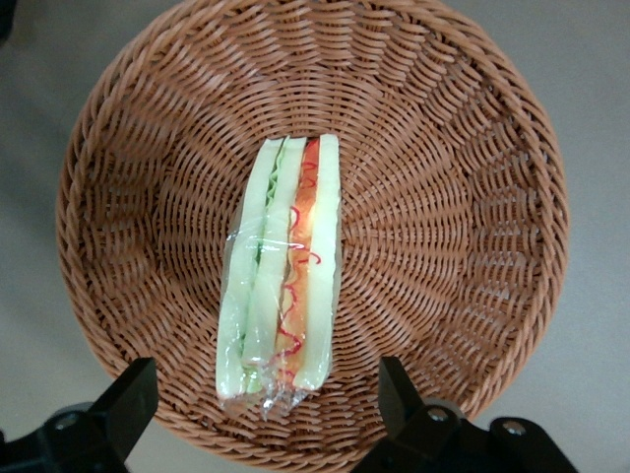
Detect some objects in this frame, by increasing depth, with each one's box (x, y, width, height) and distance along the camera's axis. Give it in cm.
- plastic wrapped sandwich: [216, 134, 125, 279], 17.5 cm
- brown wicker basket: [57, 0, 511, 471], 25.4 cm

